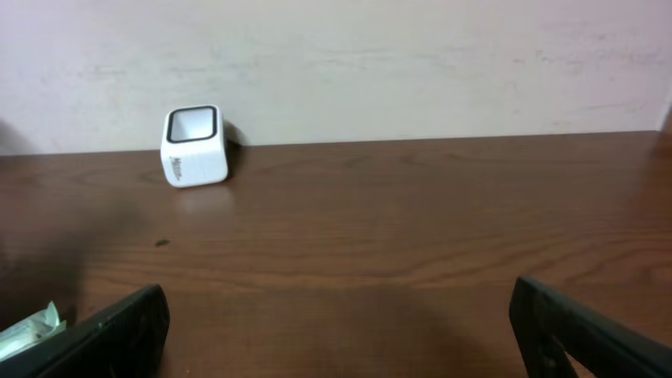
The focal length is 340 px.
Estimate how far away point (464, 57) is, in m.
0.52
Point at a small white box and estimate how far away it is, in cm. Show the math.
Position in the image: (194, 141)
Edges: (161, 150), (224, 142)
Size in pixels = √((224 - 161)² + (150 - 142)²) = 64 px
Physical size ≈ 8.6 cm
Distance = focal length × physical size / size in pixels = 340 × 8.6 / 64 = 45.7 cm
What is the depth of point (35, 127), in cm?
61.1
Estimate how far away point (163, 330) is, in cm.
9.3
